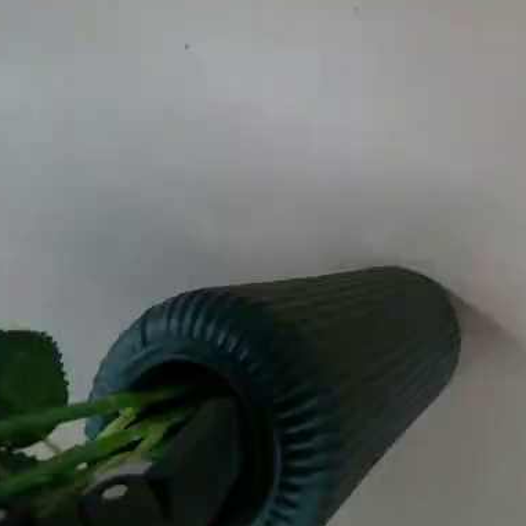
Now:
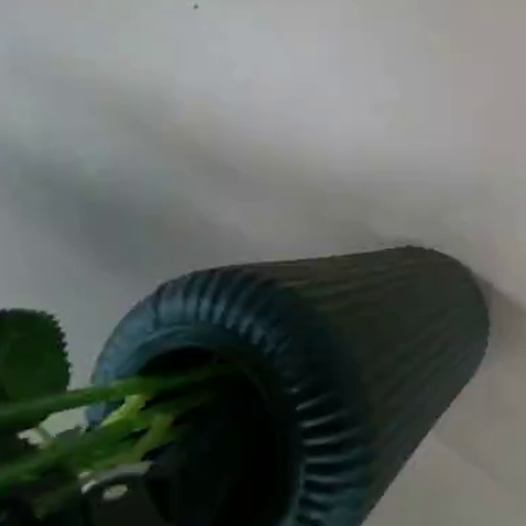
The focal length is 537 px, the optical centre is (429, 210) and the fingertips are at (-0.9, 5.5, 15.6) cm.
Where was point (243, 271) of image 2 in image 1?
[219, 292]
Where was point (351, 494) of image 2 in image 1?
[320, 494]
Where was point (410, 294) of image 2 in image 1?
[383, 313]
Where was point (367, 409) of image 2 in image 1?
[339, 419]
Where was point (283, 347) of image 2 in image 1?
[262, 361]
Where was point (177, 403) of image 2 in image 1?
[168, 415]
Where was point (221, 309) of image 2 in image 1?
[198, 329]
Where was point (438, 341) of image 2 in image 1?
[409, 358]
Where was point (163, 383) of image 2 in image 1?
[154, 396]
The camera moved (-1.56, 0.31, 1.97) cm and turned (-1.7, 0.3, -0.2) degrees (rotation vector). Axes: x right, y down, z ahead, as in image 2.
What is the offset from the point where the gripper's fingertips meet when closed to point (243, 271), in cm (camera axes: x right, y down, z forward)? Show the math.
Same point in image 1: (219, 292)
Lens distortion: small
Corrected for the turn = (219, 292) rotated by (1.7, -0.3, 0.2) degrees = (216, 275)
Shift in x = 216 - 243 = -27 px
Pixels from centre = 216 - 429 = -213 px
Depth = (focal length * move right - pixels from centre * move ahead) / shift = (537 * (-1.56) - (-213) * 1.97) / (-27) = (-837.72 - (-419.61)) / (-27) = -418.11 / (-27) = 15.5 cm
Right of the camera = (x - centre x) * depth / focal length = (243 - 429) * 15.5 / 537 = -5.4 cm
Down from the camera = (y - centre y) * depth / focal length = (271 - 210) * 15.5 / 537 = 1.8 cm
From the fingertips = (right, down, depth) - fingertips = (-5.4, 1.8, 15.5) - (-0.9, 5.5, 15.6) = (-4.5, -3.7, -0.1) cm
Would closing now pinch that exact spot? no
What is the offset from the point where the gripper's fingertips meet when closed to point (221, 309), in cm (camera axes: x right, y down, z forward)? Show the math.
Same point in image 1: (198, 329)
Lens distortion: small
Corrected for the turn = (198, 329) rotated by (1.7, -0.3, 0.2) degrees = (196, 312)
Shift in x = 196 - 221 = -25 px
Pixels from centre = 196 - 429 = -233 px
Depth = (focal length * move right - pixels from centre * move ahead) / shift = (537 * (-1.56) - (-233) * 1.97) / (-25) = (-837.72 - (-459.01)) / (-25) = -378.71 / (-25) = 15.1 cm
Right of the camera = (x - centre x) * depth / focal length = (221 - 429) * 15.1 / 537 = -5.8 cm
Down from the camera = (y - centre y) * depth / focal length = (309 - 210) * 15.1 / 537 = 2.8 cm
From the fingertips = (right, down, depth) - fingertips = (-5.8, 2.8, 15.1) - (-0.9, 5.5, 15.6) = (-4.9, -2.7, -0.5) cm
Would closing now pinch that exact spot? no
